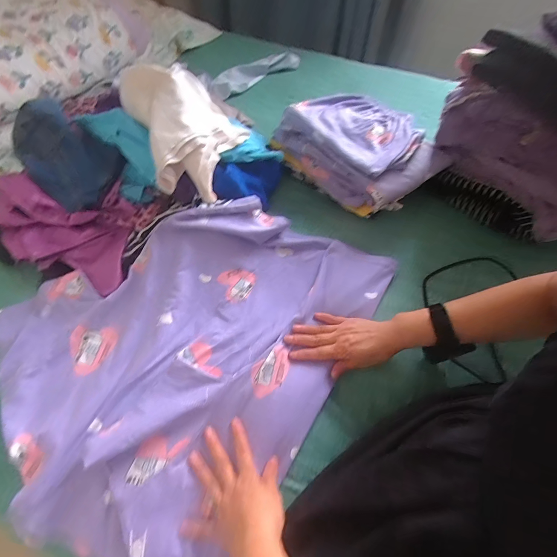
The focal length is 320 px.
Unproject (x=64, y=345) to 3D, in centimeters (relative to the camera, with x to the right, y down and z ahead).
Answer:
(-34.0, 10.7, 50.6)

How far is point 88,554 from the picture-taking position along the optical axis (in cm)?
38.5

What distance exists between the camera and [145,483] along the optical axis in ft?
1.346

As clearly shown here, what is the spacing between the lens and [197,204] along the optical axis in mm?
618

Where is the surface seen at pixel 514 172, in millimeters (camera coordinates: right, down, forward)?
(449, -201, 605)

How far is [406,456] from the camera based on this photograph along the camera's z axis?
14.10 inches

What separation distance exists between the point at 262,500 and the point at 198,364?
8.19 inches

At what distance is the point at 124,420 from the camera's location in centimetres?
44.3

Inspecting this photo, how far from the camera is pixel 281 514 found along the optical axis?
352mm

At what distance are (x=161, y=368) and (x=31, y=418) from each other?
0.605ft

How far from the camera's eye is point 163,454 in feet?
1.405

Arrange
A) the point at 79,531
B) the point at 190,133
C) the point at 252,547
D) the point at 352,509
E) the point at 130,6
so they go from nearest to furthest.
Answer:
the point at 252,547
the point at 352,509
the point at 79,531
the point at 190,133
the point at 130,6

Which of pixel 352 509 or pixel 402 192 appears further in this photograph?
pixel 402 192

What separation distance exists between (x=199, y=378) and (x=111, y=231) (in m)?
0.323

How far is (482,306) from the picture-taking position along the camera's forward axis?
43.1 cm

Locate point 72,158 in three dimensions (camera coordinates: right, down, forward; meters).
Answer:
(-0.396, -0.232, 0.613)

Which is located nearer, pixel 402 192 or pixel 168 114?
pixel 168 114

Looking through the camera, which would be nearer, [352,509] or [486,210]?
[352,509]

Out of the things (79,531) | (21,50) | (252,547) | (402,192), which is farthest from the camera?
(21,50)

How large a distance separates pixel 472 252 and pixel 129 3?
1268mm

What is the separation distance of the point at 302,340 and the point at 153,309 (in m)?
0.254

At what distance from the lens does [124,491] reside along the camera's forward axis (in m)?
0.404

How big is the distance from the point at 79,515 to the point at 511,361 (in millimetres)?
648
